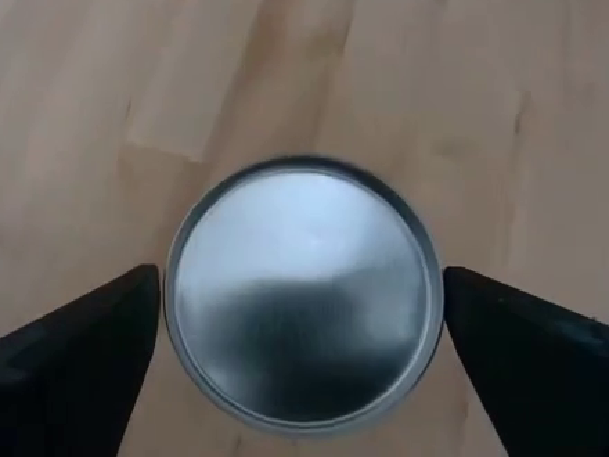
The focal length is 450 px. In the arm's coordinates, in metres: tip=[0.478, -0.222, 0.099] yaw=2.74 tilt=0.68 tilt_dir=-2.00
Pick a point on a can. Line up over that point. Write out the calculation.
Can: pixel (299, 291)
Spot straight below the gripper: (310, 290)
Offset right in the picture ≈ -0.003 m
Offset up in the picture ≈ 0.000 m
Picture right, in the arm's axes = (cos(yaw), sin(yaw)) = (cos(2.74), sin(2.74)) = (-0.920, 0.391)
Picture up, in the arm's axes = (-sin(yaw), cos(yaw)) = (-0.391, -0.920)
Move = offset right × picture right + offset up × picture up = -0.003 × (-0.920, 0.391) + 0.000 × (-0.391, -0.920) = (0.003, -0.001) m
New position = tip + move = (0.478, -0.222) + (0.003, -0.001) = (0.481, -0.223) m
Distance to move = √(0.003² + (-0.001)²) = 0.003 m
Already lined up (within 0.02 m)? 0.003 < 0.02, so yes
